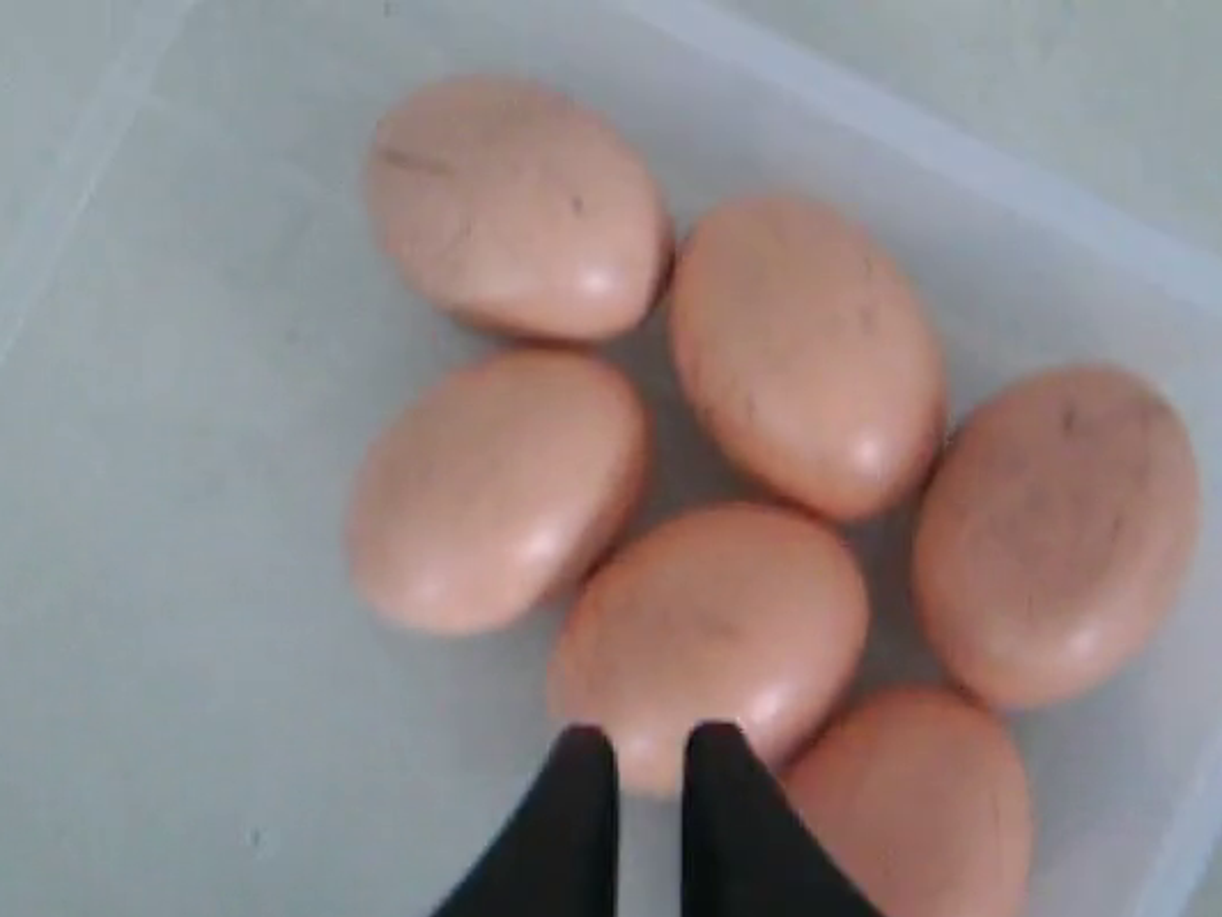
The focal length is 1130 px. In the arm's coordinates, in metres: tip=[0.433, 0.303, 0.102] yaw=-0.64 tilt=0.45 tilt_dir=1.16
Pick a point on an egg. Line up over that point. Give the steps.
Egg: pixel (708, 642)
Spot straight below the gripper: (682, 738)
Offset right in the picture ≈ 0.005 m
Offset up in the picture ≈ 0.015 m
Picture right, in the arm's axes = (cos(yaw), sin(yaw)) = (cos(-0.64), sin(-0.64)) = (0.802, -0.597)
Picture up, in the arm's axes = (-sin(yaw), cos(yaw)) = (0.597, 0.802)
Move = offset right * picture right + offset up * picture up = 0.005 * (0.802, -0.597) + 0.015 * (0.597, 0.802) = (0.013, 0.009) m
Goal = tip + move = (0.433, 0.303) + (0.013, 0.009) = (0.446, 0.312) m
Length of the move = sqrt(0.013^2 + 0.009^2) = 0.016 m
Lined up before the move (within 0.02 m)? 0.016 < 0.02, so yes
